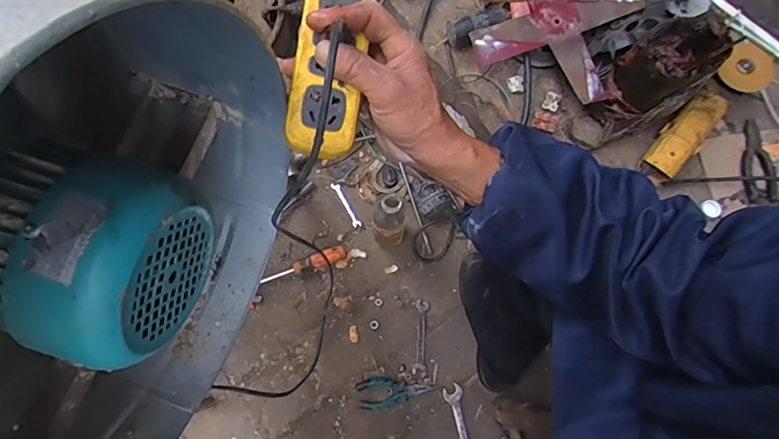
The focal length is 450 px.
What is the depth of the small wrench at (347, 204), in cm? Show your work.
Edge pixels: (333, 182), (359, 228)
Actual span across the view ≈ 11.5 cm
Apparent span = √((359 − 333)² + (228 − 182)²) = 53 px
Distance from the camera = focal length × actual span / apparent span = 450 × 11.5 / 53 = 97.6 cm
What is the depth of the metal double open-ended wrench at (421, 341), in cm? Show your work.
Edge pixels: (422, 299), (418, 379)
Actual span across the view ≈ 15.8 cm
Apparent span = √((422 − 418)² + (379 − 299)²) = 80 px
Distance from the camera = focal length × actual span / apparent span = 450 × 15.8 / 80 = 88.9 cm
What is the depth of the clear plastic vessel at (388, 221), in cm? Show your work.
Edge pixels: (388, 195), (388, 247)
Actual span across the view ≈ 9.8 cm
Apparent span = 247 − 195 = 52 px
Distance from the camera = focal length × actual span / apparent span = 450 × 9.8 / 52 = 84.8 cm
